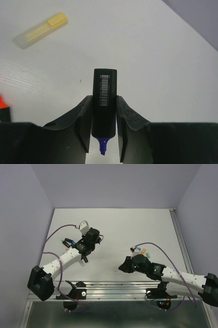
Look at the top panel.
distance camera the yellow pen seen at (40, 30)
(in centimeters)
Approximately 27.0 centimeters.
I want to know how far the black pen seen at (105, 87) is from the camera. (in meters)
Approximately 0.139 meters.
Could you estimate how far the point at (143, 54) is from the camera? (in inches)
Approximately 15.9 inches.
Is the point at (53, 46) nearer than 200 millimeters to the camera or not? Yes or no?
No.
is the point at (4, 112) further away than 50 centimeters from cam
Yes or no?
No.
